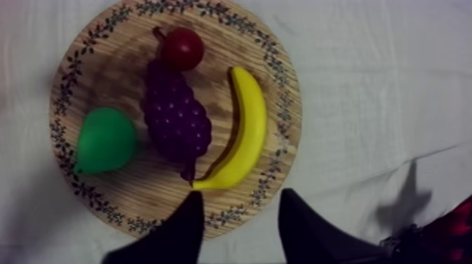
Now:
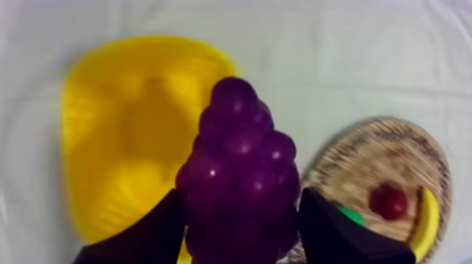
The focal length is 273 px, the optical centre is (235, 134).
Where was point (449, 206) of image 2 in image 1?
[298, 97]
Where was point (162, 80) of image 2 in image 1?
out of view
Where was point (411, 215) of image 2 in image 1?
[227, 109]
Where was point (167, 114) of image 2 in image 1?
out of view
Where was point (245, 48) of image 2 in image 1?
out of view
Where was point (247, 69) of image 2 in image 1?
out of view
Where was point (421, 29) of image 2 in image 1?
out of view
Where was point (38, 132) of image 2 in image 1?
out of view
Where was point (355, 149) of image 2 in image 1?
[112, 29]
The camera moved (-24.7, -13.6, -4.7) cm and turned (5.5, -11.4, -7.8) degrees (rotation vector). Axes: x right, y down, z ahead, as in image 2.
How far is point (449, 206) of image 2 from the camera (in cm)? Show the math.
In image 1: (298, 97)
Lens distortion: too large to triangulate
Depth ~ 37.9 cm
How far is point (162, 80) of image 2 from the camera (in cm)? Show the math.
In image 1: out of view, so can't triangulate
Depth ~ 36.0 cm
